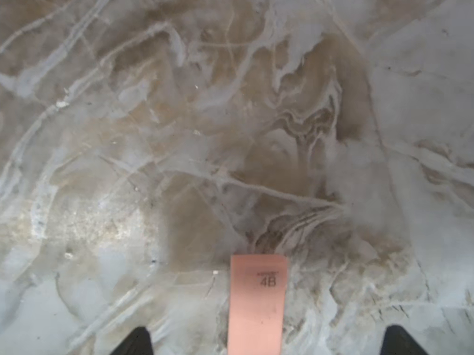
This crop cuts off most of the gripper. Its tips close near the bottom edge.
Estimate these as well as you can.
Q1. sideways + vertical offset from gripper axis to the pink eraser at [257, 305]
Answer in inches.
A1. 0.2 in left, 1.1 in down.

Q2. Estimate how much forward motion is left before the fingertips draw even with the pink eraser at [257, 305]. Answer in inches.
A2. 1.5 in forward.

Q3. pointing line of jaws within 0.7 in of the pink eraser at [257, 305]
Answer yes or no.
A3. no

